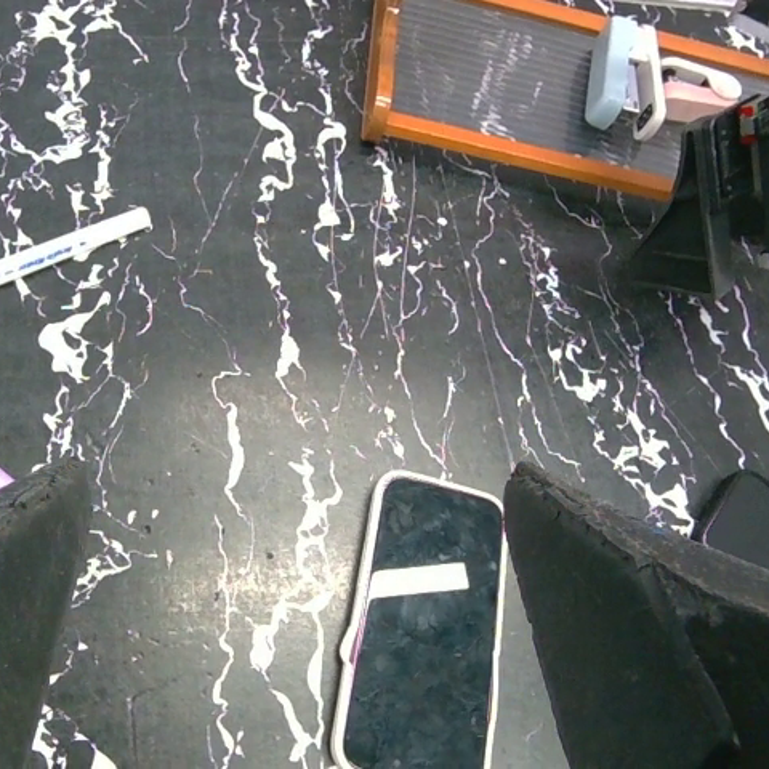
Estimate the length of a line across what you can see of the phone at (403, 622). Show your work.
Physical size ≈ 7.7 cm
Edge pixels: (352, 618), (499, 631)
Size in pixels = √((499 - 352)² + (631 - 618)²) = 148 px
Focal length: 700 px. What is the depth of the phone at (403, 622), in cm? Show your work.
Depth = focal length · physical size / size in pixels = 700 · 7.7 / 148 = 36.4 cm
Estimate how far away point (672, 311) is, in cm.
47.7
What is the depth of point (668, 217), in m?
0.407
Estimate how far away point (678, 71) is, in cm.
52.6
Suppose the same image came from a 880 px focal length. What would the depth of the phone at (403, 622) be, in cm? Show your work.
Depth = focal length · physical size / size in pixels = 880 · 7.7 / 148 = 45.8 cm
